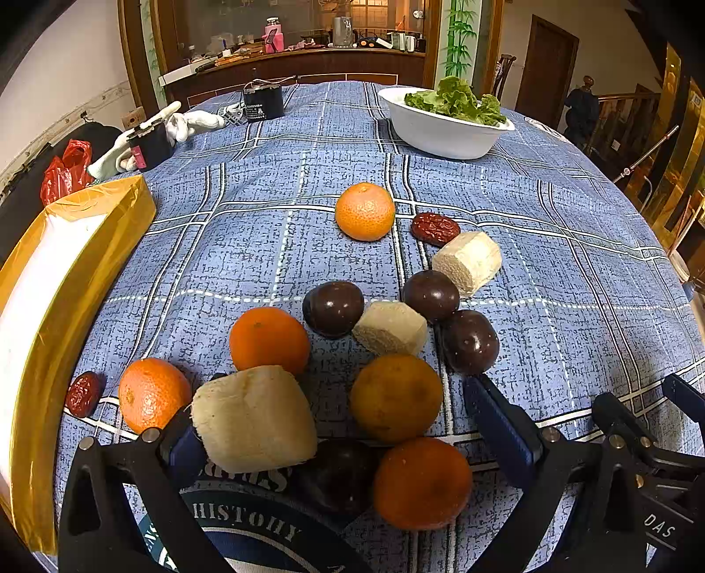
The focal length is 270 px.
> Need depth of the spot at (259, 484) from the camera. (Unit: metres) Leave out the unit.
0.084
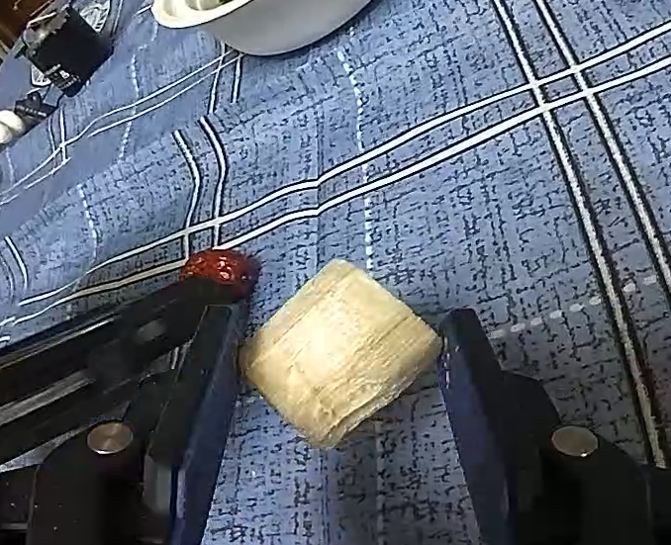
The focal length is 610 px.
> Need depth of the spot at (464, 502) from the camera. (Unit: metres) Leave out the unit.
0.141
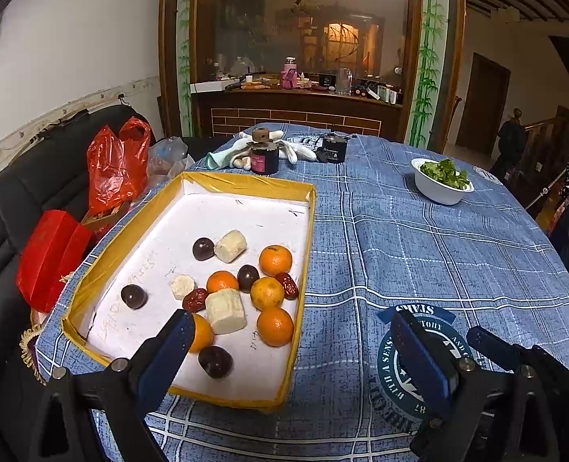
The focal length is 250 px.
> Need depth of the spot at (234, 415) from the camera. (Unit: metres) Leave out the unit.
0.151
